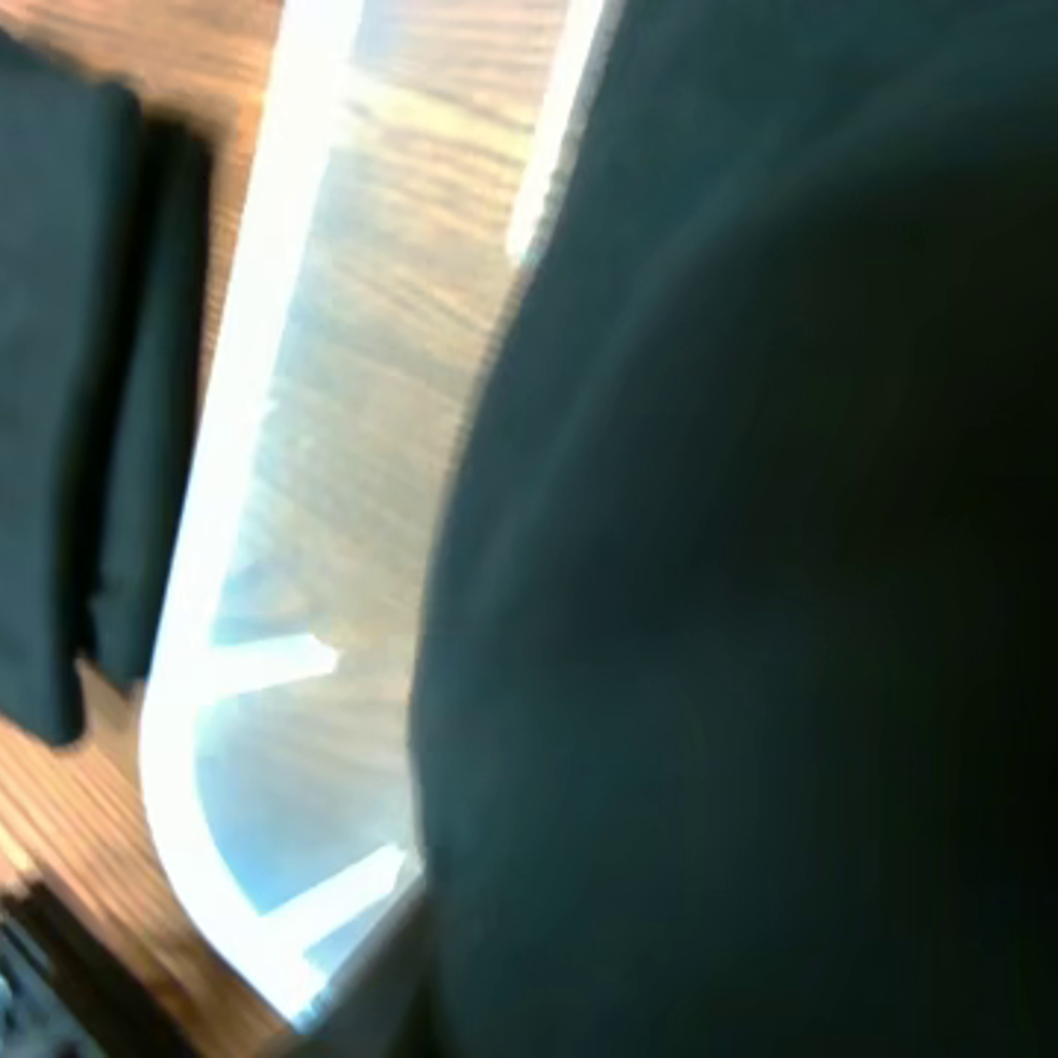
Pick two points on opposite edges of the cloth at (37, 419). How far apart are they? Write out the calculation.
Actual size ≈ 25.0 cm
Edges: (18, 725), (60, 62)
Size in the image = √((60 − 18)² + (725 − 62)²) = 664 px
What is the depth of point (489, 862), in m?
0.071
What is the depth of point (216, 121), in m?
0.319
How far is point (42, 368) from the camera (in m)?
0.327
